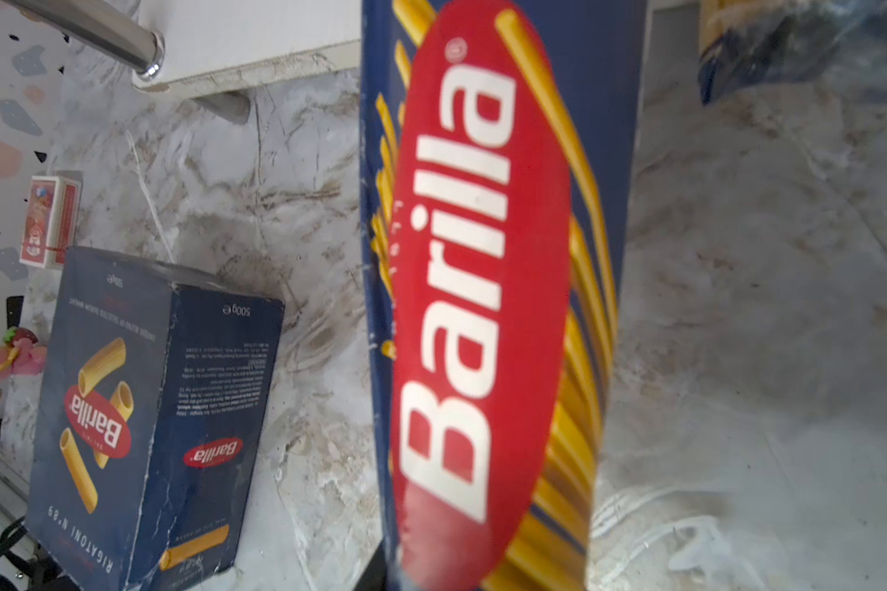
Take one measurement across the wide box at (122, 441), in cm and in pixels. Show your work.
Real size ~ 15.9 cm
Endpoints: (36, 424), (253, 467)
Size in pixels = sqrt((253 - 36)**2 + (467 - 424)**2) = 221 px
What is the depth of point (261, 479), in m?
0.289
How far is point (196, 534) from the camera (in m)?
0.255
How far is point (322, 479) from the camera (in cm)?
26.6
